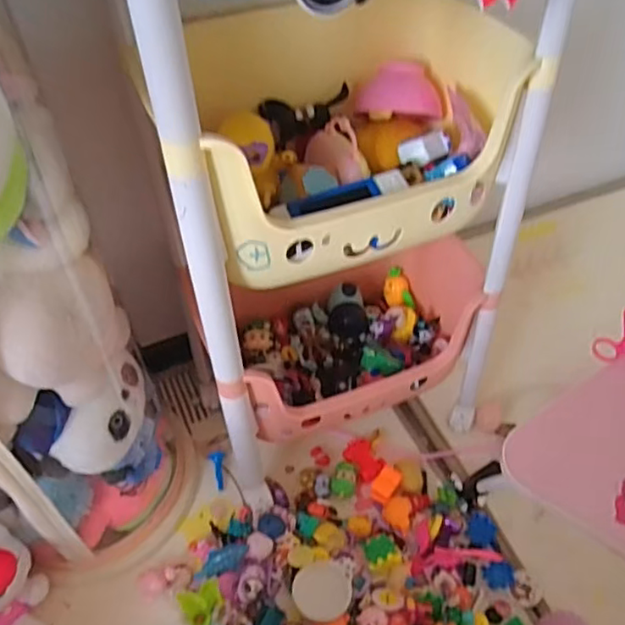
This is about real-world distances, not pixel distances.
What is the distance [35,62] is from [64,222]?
0.505 feet

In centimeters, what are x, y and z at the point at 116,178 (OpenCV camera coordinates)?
(-22.2, -15.2, 70.0)

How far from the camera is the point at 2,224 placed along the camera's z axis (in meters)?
0.473

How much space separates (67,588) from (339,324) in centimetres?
51.2

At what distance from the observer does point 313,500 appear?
83.5 cm

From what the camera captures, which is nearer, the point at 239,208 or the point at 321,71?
the point at 239,208

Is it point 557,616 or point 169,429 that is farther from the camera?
point 169,429

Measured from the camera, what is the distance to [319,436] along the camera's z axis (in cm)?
94.3

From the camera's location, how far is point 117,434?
0.671 metres

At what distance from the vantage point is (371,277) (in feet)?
3.209

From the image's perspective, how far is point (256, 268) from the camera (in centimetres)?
59.7

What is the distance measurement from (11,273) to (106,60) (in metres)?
0.253

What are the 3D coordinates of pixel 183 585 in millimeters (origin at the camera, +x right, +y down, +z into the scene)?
(-169, 357, 786)

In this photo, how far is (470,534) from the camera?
808mm

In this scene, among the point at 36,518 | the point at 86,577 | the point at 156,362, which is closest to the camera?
the point at 36,518

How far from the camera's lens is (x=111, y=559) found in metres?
0.789

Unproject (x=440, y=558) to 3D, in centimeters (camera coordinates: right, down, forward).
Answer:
(16.5, 31.6, 77.4)

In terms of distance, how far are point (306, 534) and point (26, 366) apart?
17.40 inches

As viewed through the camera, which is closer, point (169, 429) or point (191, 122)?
point (191, 122)

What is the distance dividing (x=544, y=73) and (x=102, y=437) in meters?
0.567

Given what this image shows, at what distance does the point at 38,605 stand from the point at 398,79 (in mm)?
782

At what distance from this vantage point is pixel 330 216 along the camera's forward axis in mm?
594

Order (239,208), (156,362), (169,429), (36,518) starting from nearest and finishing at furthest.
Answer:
(239,208)
(36,518)
(169,429)
(156,362)
